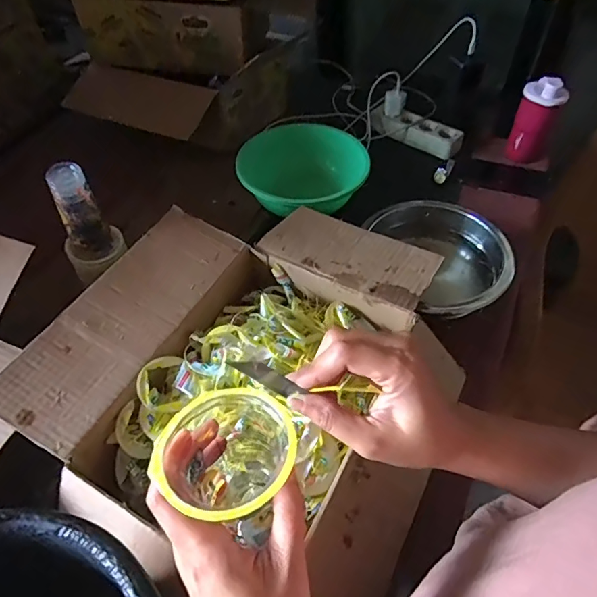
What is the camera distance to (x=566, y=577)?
0.209 metres

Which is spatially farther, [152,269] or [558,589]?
[152,269]

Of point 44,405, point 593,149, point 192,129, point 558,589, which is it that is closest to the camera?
point 558,589

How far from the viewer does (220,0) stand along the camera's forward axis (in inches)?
31.06

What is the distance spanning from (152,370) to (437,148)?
72.0 cm

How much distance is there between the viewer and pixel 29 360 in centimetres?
49.8

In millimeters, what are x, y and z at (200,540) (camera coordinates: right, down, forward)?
(-47, 115, 223)

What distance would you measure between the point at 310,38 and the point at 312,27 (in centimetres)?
2.7

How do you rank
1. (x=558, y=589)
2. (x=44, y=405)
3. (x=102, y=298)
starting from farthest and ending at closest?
(x=102, y=298), (x=44, y=405), (x=558, y=589)

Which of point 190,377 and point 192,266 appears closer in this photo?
point 190,377

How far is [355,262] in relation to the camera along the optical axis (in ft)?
1.987

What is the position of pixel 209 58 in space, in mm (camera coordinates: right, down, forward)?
(-175, -469, 915)

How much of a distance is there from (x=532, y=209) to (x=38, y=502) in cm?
89.4

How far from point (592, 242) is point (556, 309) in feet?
0.687

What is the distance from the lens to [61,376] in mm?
495

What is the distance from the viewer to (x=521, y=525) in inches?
10.30

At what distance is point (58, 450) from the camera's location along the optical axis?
1.496ft

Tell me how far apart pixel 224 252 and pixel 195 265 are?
0.041 m

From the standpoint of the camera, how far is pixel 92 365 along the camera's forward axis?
19.92 inches

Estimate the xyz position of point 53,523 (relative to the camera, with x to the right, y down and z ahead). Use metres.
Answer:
(-0.176, 0.162, 0.337)

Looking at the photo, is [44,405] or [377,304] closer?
[44,405]

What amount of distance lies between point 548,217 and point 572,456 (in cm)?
100.9

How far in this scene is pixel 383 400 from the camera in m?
0.260
